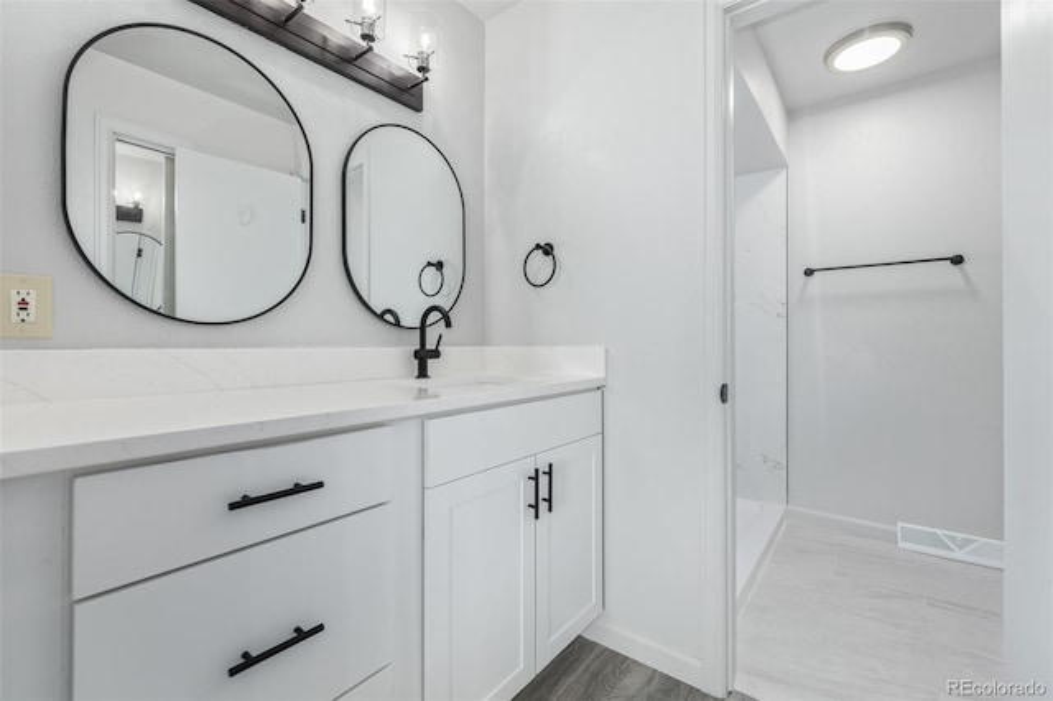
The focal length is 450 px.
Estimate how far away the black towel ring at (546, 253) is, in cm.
173.3
